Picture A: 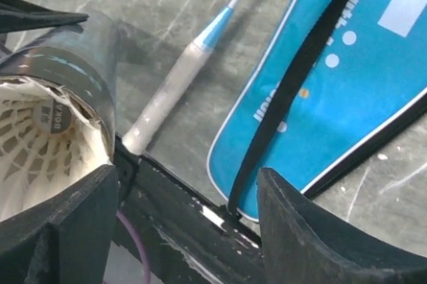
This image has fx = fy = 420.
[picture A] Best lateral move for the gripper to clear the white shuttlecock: right.
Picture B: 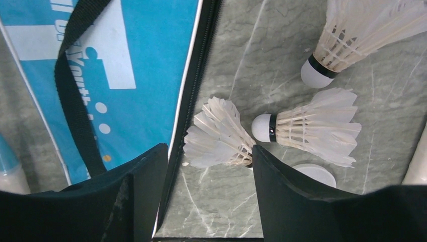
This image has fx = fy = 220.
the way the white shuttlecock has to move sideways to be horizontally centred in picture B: left.
